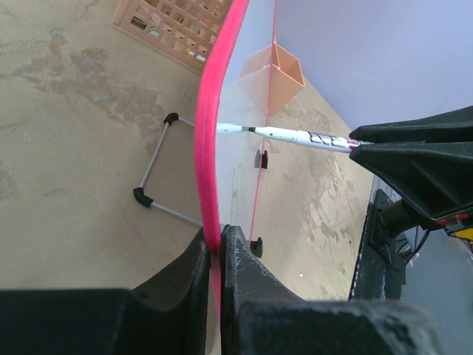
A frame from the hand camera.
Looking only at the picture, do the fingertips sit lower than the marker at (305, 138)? Yes.
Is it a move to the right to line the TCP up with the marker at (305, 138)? Yes.
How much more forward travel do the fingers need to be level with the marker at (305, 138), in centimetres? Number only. 8.9
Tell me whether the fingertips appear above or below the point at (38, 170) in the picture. Below.
